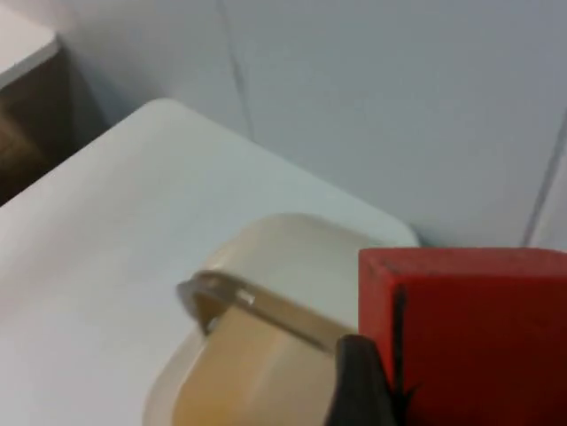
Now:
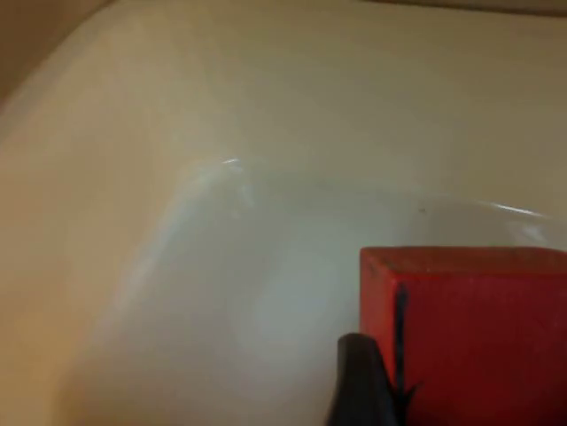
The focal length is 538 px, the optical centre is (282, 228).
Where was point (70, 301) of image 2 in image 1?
[235, 387]
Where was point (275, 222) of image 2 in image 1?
hidden
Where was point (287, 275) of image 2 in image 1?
hidden
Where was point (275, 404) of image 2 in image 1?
out of view
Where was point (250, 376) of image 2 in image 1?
out of view
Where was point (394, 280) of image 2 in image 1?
on the gripper
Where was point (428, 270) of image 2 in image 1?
on the gripper
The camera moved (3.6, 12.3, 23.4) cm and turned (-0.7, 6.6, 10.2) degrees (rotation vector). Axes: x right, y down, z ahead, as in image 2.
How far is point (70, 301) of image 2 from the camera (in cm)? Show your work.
Same point in image 1: (235, 387)
Lens distortion: small
Without the rotation = (235, 387) rotated by (0.7, -6.6, -10.2) degrees = (201, 393)
Parallax in x = 201 - 70 = 131 px
Pixels from centre = 201 - 282 = -81 px
Depth = (focal length * move right - pixels from centre * move ahead) / parallax = (538 * 3.6 - (-81) * 23.4) / 131 = (1936.8 - (-1895.4)) / 131 = 3832.2 / 131 = 29.3 cm
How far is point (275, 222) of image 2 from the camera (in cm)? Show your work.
Same point in image 1: hidden, so can't triangulate
Depth by eye ≈ 34.2 cm
